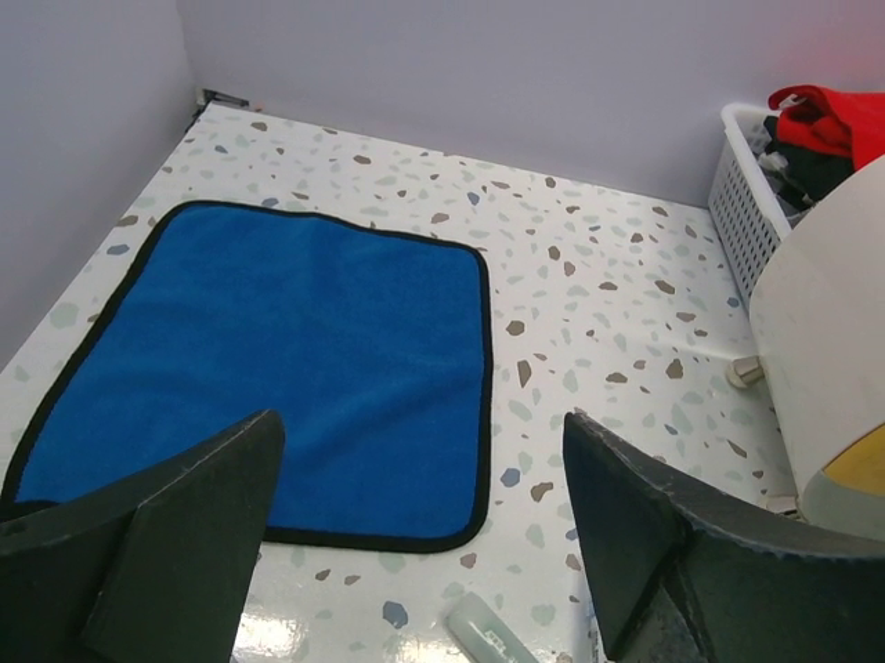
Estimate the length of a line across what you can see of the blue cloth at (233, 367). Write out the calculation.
Actual size ~ 28.1 cm
Endpoints: (85, 344), (487, 407)
Apparent size = sqrt((487 - 85)**2 + (407 - 344)**2) = 407 px
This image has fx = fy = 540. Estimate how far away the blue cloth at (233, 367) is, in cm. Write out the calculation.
Distance from the camera = focal length * actual size / apparent size = 540 * 28.1 / 407 = 37.3 cm
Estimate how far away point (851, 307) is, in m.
0.30
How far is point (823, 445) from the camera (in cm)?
30.0
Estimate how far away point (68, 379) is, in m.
0.35
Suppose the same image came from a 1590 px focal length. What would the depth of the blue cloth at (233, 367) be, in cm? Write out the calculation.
Distance from the camera = focal length * actual size / apparent size = 1590 * 28.1 / 407 = 109.8 cm
